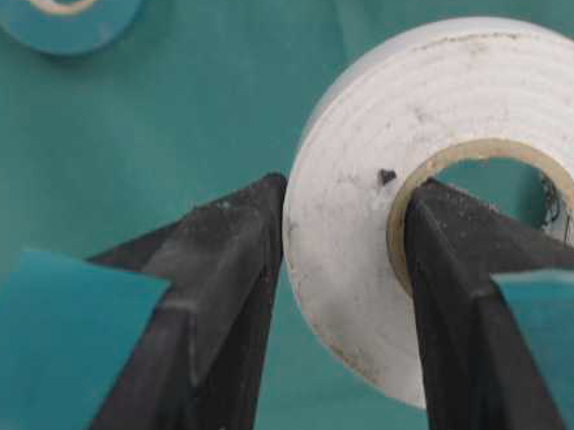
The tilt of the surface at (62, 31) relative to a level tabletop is 1 degree.
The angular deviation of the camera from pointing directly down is 13 degrees.
